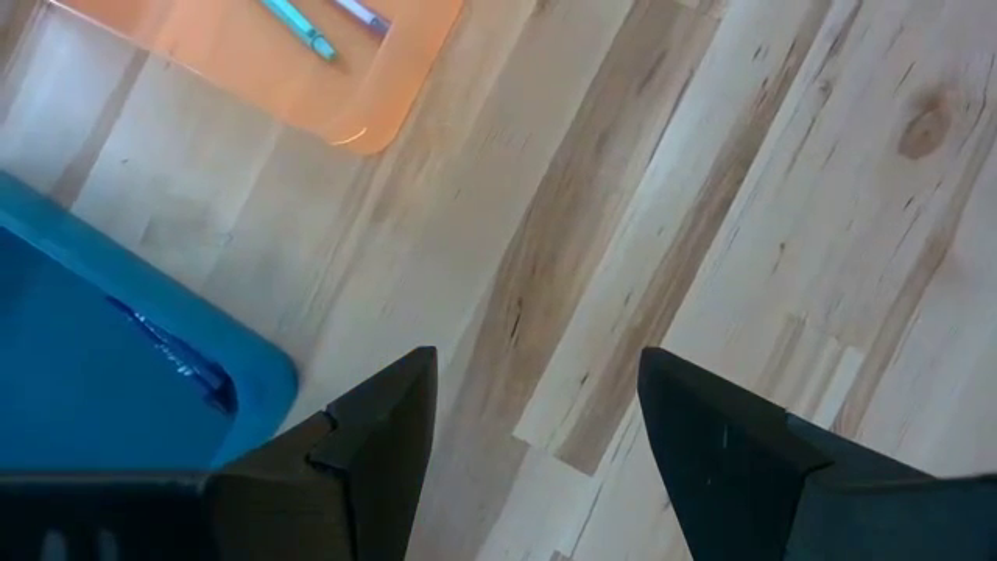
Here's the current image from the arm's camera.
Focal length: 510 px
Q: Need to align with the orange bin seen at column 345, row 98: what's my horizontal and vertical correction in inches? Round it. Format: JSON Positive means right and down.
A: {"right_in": -4, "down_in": -2}
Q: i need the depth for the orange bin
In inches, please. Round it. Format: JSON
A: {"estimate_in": 10}
